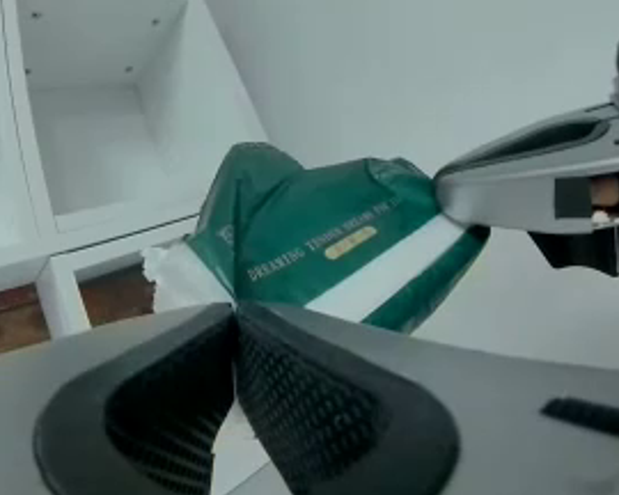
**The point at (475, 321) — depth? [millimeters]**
It's roughly 705 mm from the lens.

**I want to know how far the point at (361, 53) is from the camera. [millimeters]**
It's about 622 mm away.

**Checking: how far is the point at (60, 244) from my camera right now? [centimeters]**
Looks like 23.7 cm.

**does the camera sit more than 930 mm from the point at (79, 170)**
No.

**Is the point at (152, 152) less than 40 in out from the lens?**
Yes.

